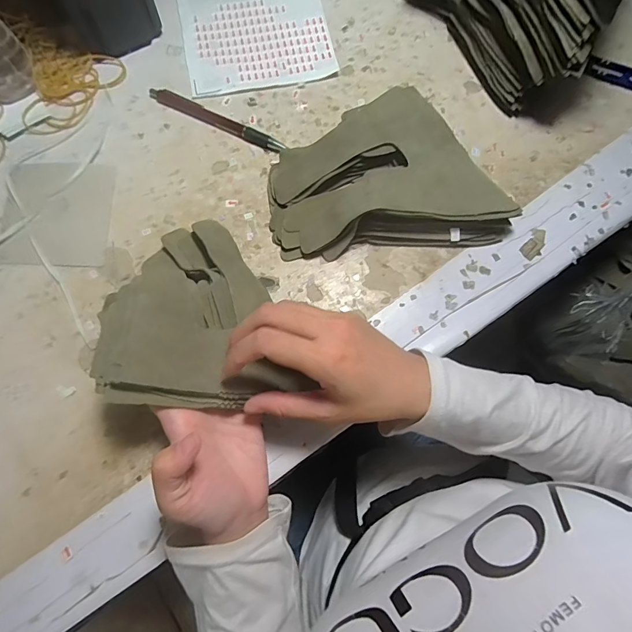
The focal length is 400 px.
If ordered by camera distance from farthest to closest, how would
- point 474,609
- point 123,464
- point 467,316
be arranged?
point 467,316 > point 123,464 > point 474,609

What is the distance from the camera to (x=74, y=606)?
0.289 metres

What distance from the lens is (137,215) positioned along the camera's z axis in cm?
36.3

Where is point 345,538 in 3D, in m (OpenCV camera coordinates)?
(0.027, 0.205, 0.372)

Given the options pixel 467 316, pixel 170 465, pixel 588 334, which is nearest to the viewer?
pixel 170 465

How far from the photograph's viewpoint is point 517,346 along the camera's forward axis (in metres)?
0.604

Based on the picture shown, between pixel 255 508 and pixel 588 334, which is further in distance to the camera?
pixel 588 334

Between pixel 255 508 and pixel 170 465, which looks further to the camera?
pixel 255 508

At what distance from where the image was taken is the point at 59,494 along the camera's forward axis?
30.5cm

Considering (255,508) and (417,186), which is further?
(417,186)

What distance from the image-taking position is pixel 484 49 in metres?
0.379

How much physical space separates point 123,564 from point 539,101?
53.4cm

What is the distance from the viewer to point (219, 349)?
11.22 inches

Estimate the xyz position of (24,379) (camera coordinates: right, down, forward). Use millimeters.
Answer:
(-235, 51, 325)

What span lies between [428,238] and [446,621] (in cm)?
27.0

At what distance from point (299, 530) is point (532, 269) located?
0.370 m

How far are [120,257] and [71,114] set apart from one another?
15.8cm

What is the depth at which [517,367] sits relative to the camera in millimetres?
613

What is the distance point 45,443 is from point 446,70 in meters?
0.495

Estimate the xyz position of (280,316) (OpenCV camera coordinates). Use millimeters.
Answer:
(-22, 0, 255)

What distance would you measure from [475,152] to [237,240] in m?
0.240

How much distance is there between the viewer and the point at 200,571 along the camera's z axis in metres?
0.276

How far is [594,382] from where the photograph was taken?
0.502 meters
